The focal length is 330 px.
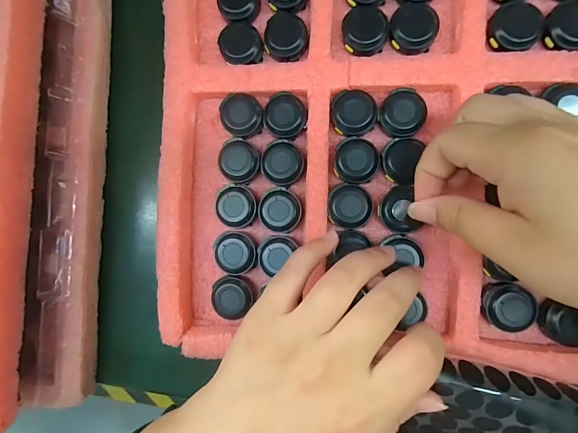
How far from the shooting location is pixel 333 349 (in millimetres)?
148

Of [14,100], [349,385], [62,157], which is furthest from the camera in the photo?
[62,157]

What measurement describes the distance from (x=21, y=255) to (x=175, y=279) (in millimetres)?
98

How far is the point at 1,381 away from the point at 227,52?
0.26 meters

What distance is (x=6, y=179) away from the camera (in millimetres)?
198

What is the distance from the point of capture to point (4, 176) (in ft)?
0.65

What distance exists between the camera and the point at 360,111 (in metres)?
0.21

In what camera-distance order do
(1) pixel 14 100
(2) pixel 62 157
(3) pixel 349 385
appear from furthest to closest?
1. (2) pixel 62 157
2. (1) pixel 14 100
3. (3) pixel 349 385

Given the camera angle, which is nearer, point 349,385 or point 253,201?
point 349,385

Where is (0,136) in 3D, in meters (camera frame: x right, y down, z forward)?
(-0.172, -0.047, 0.194)

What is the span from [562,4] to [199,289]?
301 mm

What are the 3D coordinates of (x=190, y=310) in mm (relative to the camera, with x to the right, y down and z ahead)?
(-72, 68, 237)

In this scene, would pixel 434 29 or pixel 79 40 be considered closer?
pixel 434 29

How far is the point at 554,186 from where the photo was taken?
11.8cm

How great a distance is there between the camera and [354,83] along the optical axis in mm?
215

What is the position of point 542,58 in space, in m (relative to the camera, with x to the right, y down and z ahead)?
(0.155, -0.096, 0.198)

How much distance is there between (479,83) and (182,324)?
253 millimetres

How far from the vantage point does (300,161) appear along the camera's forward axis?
0.22 meters

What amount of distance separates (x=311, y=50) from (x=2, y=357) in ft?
0.92

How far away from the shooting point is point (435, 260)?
0.22 m

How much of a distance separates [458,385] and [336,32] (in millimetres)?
228

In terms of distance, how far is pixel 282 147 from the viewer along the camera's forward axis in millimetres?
221

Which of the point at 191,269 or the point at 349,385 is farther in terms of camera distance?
the point at 191,269
